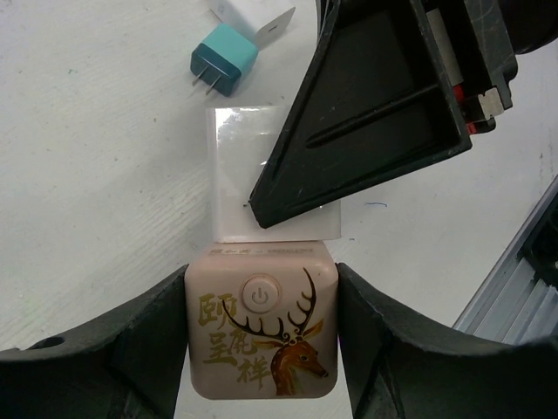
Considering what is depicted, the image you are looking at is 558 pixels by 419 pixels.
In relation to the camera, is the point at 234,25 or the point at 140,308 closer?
the point at 140,308

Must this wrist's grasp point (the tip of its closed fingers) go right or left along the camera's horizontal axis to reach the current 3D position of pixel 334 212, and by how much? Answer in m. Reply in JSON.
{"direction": "right", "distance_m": 0.029}

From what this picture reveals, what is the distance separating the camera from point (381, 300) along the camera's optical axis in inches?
3.93

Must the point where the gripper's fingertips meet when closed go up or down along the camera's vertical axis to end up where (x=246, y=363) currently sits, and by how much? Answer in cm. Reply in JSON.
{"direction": "down", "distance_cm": 3.3}

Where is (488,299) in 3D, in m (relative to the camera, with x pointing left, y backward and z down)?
(-0.205, -0.338, 0.088)

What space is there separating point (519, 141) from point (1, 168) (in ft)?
1.694

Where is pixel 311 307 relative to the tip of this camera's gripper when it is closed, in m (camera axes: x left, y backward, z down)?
(-0.018, 0.022, 0.011)

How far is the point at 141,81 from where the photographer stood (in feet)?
0.911

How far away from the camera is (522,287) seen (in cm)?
35.4

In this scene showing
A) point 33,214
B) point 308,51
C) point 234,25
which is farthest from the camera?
point 308,51

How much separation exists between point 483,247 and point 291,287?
0.305 m

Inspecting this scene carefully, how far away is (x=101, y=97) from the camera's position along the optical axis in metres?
0.264

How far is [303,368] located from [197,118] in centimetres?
22.4

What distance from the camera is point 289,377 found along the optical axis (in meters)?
0.129

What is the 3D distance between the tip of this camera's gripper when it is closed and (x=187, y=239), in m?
0.130

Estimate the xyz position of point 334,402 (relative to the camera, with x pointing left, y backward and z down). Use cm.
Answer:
(-3.9, -26.7, 15.0)

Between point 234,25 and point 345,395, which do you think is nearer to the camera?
point 345,395

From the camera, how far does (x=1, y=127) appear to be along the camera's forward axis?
23.8cm

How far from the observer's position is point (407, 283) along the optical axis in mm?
313

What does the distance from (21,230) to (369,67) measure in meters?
0.242

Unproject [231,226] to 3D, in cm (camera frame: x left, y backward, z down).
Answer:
(2.2, -14.2, 0.6)

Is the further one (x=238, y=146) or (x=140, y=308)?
(x=238, y=146)

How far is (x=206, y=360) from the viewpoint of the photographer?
129mm

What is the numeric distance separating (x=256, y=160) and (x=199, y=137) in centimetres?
15.9

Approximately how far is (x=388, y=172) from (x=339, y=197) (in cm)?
2.0

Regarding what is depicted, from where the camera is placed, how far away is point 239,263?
0.129m

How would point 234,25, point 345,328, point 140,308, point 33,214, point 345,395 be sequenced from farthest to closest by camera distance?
point 234,25 → point 345,395 → point 33,214 → point 345,328 → point 140,308
